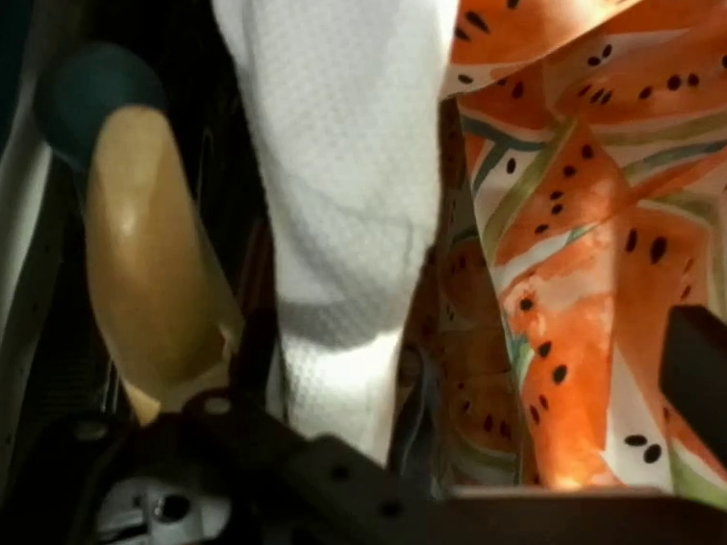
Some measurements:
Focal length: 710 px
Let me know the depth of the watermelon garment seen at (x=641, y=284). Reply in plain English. Roughly 23.5 cm from the viewpoint.
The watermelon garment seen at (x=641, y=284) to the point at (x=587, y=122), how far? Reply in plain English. The distance is about 6.2 cm.
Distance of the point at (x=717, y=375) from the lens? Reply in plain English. Looks like 13.9 cm.
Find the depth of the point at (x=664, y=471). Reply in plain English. It's roughly 22.3 cm from the lens.
